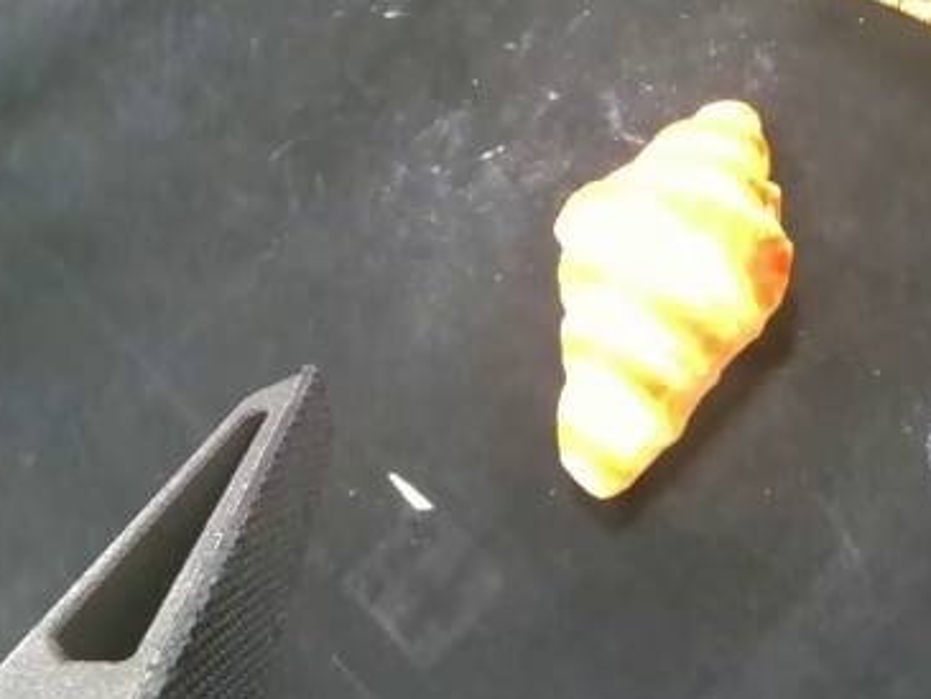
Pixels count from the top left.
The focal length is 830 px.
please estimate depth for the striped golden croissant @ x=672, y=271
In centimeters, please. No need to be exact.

Estimated at 27 cm.

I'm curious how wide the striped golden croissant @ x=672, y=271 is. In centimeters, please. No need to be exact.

About 7 cm, judging by the image.

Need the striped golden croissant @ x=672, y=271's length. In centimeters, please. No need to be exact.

It's 11 cm long.

